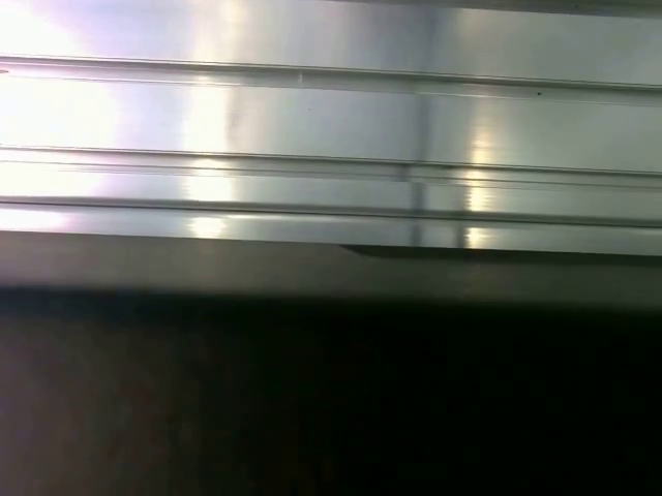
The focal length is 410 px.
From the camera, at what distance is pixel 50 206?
0.635ft

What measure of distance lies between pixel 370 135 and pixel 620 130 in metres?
0.12

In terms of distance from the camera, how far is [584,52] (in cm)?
18.9

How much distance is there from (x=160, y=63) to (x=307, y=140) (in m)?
0.07

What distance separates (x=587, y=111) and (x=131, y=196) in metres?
0.22

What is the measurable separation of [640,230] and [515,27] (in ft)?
0.38

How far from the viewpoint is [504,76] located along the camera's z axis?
190 millimetres

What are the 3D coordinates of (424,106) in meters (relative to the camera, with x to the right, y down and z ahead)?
(0.044, -0.068, 0.191)

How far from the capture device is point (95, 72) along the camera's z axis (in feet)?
0.60

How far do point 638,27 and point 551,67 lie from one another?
44mm

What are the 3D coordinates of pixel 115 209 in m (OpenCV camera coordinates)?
(-0.102, -0.021, 0.193)

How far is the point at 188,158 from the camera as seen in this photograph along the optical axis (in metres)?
0.19

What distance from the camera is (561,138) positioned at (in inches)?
7.60

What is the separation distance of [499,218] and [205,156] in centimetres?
14.4

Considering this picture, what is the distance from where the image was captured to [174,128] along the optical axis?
18.8 cm

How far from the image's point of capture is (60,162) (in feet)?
0.61

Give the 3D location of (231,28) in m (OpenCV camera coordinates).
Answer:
(-0.045, -0.102, 0.185)

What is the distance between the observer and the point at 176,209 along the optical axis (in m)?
0.19
